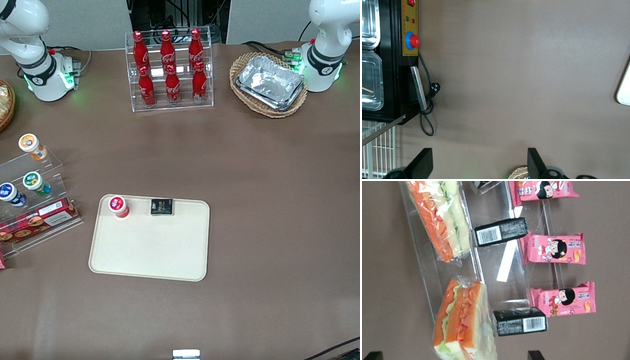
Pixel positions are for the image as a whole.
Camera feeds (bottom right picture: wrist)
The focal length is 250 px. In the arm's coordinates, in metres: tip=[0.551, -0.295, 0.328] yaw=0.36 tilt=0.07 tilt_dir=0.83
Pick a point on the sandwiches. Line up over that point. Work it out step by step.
Sandwiches: at (465, 329)
Where the gripper would land: (458, 304)
Gap right in the image ≈ 0.007 m
Gap up in the image ≈ -0.016 m
Image right, in the arm's axes = (cos(yaw), sin(yaw)) = (cos(0.36), sin(0.36)) = (0.936, 0.352)
Image up, in the arm's axes = (-sin(yaw), cos(yaw)) = (-0.352, 0.936)
Move = gap right × image right + gap up × image up = 0.007 × (0.936, 0.352) + (-0.016) × (-0.352, 0.936) = (0.012, -0.013) m
New position = tip + move = (0.551, -0.295) + (0.012, -0.013) = (0.563, -0.308) m
Distance to move = √(0.012² + (-0.013)²) = 0.018 m
Lined up before moving (within 0.02 m)? 0.018 < 0.02, so yes
